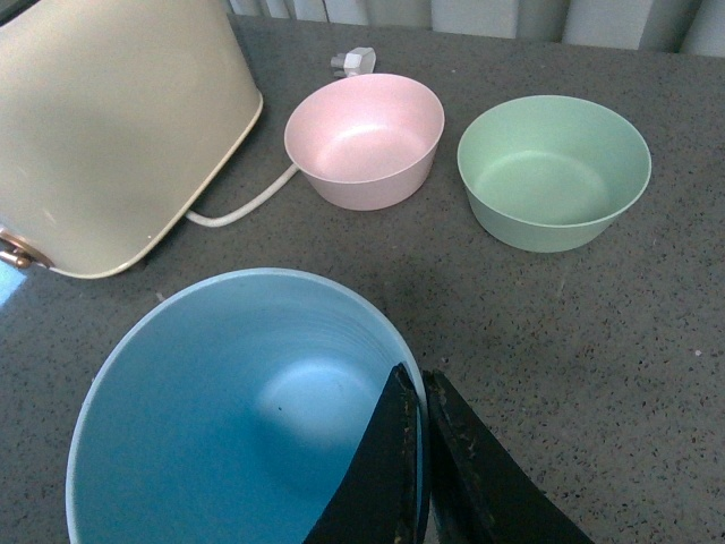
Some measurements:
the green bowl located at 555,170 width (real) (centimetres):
12
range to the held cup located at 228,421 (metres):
0.14
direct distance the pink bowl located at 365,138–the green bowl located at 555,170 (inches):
6
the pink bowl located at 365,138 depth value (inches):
15
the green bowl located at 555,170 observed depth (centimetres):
33
